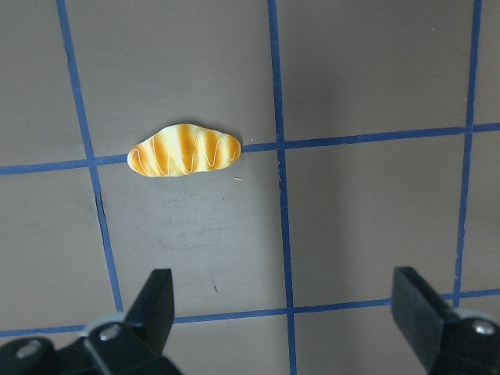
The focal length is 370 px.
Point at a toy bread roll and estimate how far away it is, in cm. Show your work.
Pixel: (184, 151)
Opposite edges: (127, 157), (239, 141)
Span in pixels = sqrt((239 - 127)**2 + (157 - 141)**2) = 113 px
True span ~ 13.5 cm
Depth = focal length * true span / span in pixels = 370 * 13.5 / 113 = 44.2 cm
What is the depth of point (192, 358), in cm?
54.2
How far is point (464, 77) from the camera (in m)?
0.444
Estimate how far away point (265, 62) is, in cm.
43.3
